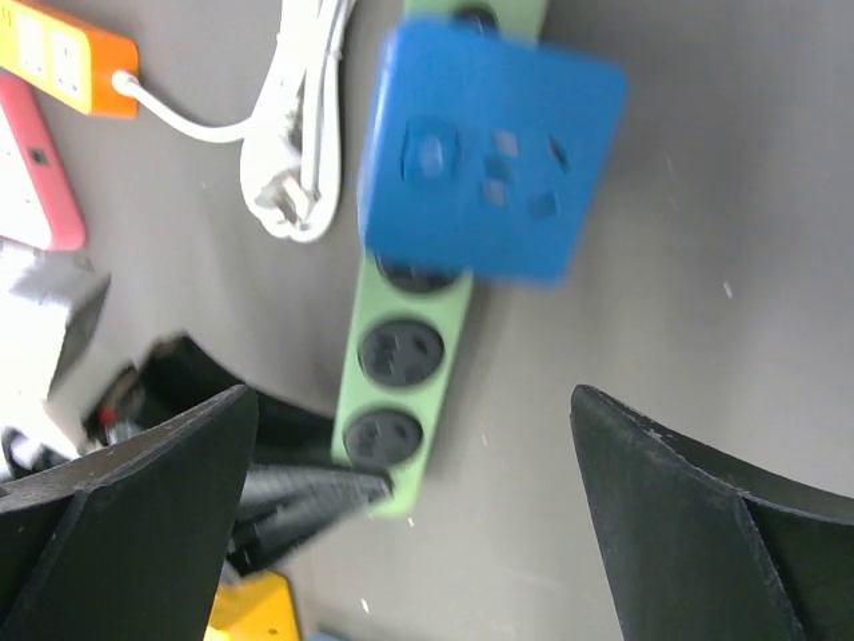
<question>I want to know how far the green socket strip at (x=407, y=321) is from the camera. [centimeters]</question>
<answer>21.3 centimeters.</answer>
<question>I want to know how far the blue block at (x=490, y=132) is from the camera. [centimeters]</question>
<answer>12.6 centimeters.</answer>
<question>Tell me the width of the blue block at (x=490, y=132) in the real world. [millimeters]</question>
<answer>59 millimeters.</answer>
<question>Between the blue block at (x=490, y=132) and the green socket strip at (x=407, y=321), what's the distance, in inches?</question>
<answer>3.9 inches.</answer>
